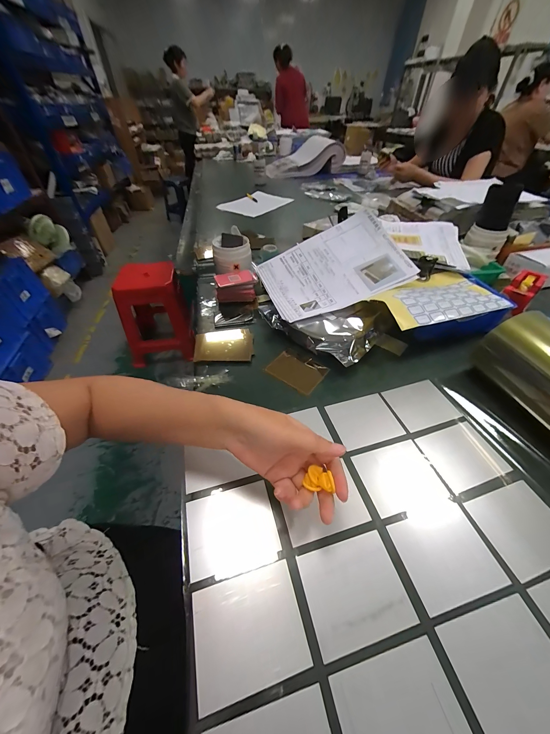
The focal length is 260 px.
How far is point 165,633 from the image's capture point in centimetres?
31.1

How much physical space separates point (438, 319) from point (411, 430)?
8.25 inches

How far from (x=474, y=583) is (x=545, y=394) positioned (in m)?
0.302

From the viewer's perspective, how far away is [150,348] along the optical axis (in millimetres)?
1414

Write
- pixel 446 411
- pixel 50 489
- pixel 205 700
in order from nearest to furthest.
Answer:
pixel 205 700 < pixel 446 411 < pixel 50 489

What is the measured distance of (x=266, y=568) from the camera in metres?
0.276

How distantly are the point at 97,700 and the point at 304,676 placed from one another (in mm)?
215

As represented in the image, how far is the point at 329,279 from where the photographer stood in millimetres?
559

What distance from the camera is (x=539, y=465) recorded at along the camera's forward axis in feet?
1.155

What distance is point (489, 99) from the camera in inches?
41.44

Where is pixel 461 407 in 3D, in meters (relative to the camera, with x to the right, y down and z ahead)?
(0.306, 0.066, 0.420)

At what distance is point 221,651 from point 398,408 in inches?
14.29

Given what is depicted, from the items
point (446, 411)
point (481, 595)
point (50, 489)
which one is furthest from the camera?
point (50, 489)

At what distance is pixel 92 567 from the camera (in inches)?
13.06

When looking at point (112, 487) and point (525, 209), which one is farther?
point (112, 487)

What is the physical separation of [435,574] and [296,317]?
0.415 m

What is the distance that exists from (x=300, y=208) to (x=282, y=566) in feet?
4.100

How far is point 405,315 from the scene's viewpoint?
44.8cm

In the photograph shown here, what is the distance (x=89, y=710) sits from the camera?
0.821 ft

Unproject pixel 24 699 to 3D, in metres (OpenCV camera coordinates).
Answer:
(-0.165, 0.218, 0.168)

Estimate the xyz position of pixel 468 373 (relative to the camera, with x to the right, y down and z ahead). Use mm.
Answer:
(354, 12, 468)

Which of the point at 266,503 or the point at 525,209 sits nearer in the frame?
the point at 266,503

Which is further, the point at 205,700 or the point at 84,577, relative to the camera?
the point at 84,577
